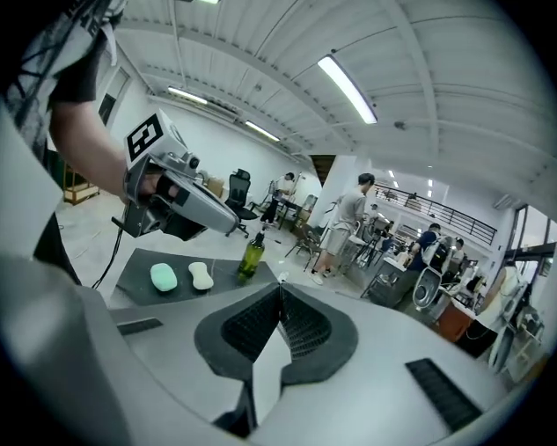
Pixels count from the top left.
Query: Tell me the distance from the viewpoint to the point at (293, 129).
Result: 349.7 centimeters
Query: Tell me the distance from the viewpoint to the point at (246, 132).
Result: 408.3 centimeters
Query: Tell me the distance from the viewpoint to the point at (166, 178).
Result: 12.2 centimeters
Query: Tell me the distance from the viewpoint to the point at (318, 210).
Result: 372.6 centimeters
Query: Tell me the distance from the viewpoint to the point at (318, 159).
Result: 437.8 centimeters
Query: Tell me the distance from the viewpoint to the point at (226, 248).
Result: 193.9 centimeters
